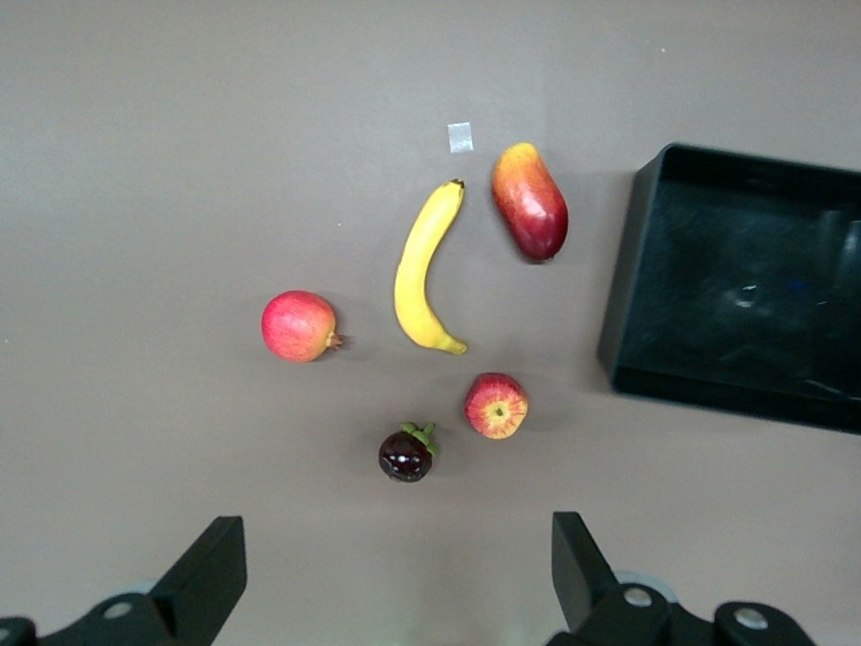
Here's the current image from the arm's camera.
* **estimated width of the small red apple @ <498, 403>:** 6 cm
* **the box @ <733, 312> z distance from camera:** 59 cm
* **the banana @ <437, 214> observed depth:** 55 cm
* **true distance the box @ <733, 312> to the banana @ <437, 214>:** 36 cm
